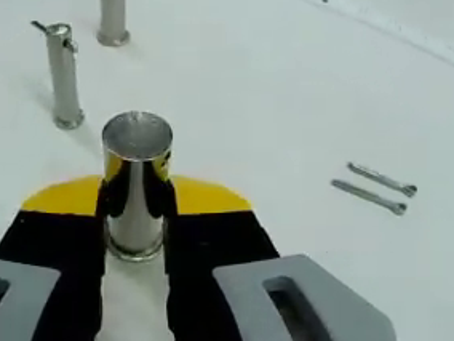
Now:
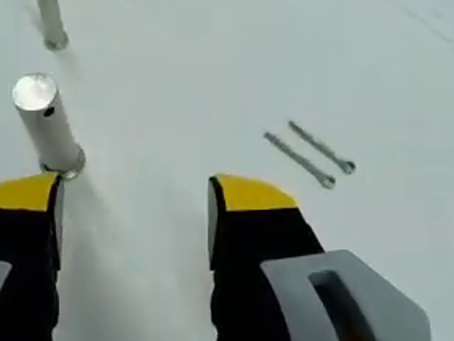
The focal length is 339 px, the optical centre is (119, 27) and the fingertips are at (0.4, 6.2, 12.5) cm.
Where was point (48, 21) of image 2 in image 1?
[62, 94]
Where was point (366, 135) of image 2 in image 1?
[415, 157]
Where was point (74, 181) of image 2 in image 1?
[145, 264]
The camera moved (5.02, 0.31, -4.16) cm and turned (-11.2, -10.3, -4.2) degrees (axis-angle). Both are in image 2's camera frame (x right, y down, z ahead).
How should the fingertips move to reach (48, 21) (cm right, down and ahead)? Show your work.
In image 1: (62, 94)
Lens distortion: small
Corrected for the turn = (62, 94) rotated by (11.2, 10.3, 4.2) degrees = (122, 24)
Parallax in x = 122 - 48 = 74 px
Pixels from centre = 122 - 119 = 3 px
Depth = (focal length * move right - pixels from centre * move ahead) / parallax = (339 * 5.02 - 3 * (-4.16)) / 74 = (1701.78 - (-12.48)) / 74 = 1714.26 / 74 = 23.2 cm
Right of the camera = (x - centre x) * depth / focal length = (48 - 119) * 23.2 / 339 = -4.9 cm
Down from the camera = (y - centre y) * depth / focal length = (21 - 27) * 23.2 / 339 = -0.4 cm
Offset = (right, down, depth) - fingertips = (-4.9, -0.4, 23.2) - (0.4, 6.2, 12.5) = (-5.3, -6.6, 10.7) cm
Would the fingertips close on that exact spot? no
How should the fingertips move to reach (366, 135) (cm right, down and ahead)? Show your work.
In image 1: (415, 157)
Lens distortion: too large to triangulate
Estimated depth: about 16.7 cm
Right of the camera: about 16.0 cm
Down from the camera: about 6.9 cm
Offset = (right, down, depth) - fingertips = (16.0, 6.9, 16.7) - (0.4, 6.2, 12.5) = (15.6, 0.7, 4.2) cm
Would the fingertips close on that exact spot? no
